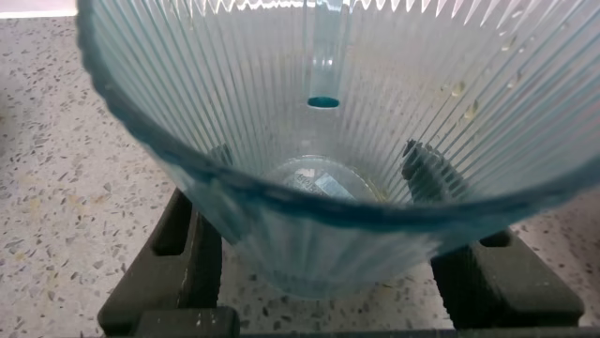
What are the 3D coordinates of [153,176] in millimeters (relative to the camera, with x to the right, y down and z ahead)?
(-72, 5, 154)

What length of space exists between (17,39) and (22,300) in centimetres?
18.8

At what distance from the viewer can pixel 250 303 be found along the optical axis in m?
0.122

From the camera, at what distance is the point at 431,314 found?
0.121 meters

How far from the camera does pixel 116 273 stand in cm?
12.9

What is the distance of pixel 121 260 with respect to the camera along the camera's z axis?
132 mm

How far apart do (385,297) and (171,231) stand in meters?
0.091

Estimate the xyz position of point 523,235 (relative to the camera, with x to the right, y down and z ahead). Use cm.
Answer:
(10.8, 3.2, 14.1)

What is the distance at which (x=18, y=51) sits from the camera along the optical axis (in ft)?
0.670

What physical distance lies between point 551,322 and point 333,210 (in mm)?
56

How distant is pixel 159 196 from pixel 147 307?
9.5 centimetres

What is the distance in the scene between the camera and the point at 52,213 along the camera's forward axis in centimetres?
14.4

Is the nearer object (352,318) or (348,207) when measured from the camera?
(348,207)

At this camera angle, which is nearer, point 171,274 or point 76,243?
point 171,274

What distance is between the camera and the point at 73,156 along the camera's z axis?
16.1 centimetres

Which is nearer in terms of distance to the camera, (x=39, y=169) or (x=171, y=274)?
(x=171, y=274)

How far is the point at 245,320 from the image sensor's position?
0.390ft
